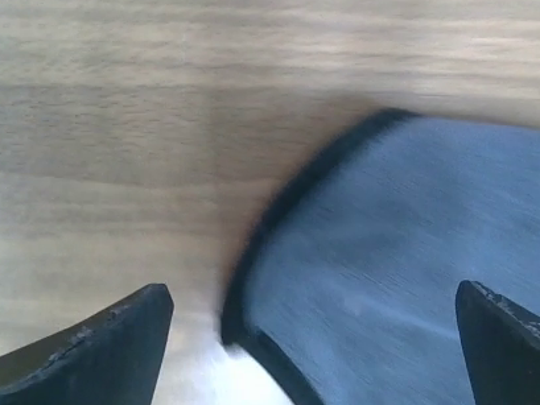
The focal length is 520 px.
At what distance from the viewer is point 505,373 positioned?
0.11 meters

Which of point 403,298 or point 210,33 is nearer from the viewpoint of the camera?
point 210,33

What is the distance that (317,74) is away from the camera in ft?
0.58

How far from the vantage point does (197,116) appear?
0.17 meters

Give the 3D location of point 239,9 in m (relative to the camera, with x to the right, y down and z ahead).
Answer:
(-0.010, -0.062, 0.170)

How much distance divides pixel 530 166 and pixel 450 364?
84mm

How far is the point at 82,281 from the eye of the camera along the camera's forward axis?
0.18 meters

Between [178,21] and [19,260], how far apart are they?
9.5cm

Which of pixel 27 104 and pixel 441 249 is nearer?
pixel 27 104

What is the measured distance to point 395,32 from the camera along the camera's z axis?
0.18 metres

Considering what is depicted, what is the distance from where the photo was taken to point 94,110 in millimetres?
171

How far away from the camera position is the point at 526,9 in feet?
0.59

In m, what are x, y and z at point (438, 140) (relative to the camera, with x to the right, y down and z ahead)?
(0.062, -0.023, 0.184)

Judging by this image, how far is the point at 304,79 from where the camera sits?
176mm

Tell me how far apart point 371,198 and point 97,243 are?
97 millimetres

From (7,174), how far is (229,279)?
0.08 metres

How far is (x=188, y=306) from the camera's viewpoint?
0.611ft

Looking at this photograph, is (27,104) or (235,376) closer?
(27,104)

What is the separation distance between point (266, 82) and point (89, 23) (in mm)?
57

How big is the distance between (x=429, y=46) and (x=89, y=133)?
11.9cm

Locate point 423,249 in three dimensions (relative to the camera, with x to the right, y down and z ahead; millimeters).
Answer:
(58, 18, 191)
